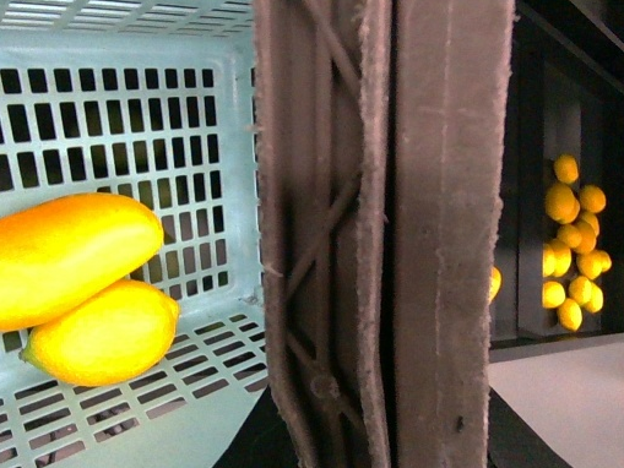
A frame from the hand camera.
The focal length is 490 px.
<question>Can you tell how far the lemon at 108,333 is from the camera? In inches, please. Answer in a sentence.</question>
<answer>From where the picture was taken, the lemon at 108,333 is about 10.6 inches away.</answer>
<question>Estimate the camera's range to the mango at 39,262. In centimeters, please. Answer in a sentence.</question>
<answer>The depth of the mango at 39,262 is 24.3 centimeters.</answer>
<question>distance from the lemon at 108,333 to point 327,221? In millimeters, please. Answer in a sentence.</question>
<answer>As the crow flies, the lemon at 108,333 to point 327,221 is 235 millimeters.</answer>
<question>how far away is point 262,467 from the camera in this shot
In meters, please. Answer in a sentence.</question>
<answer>The distance between the lens and point 262,467 is 0.070 meters.</answer>
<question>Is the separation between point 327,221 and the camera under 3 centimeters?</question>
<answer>No</answer>
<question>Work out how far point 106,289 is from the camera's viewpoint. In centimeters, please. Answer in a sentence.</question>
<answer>Measured from the camera, point 106,289 is 27.7 centimeters away.</answer>
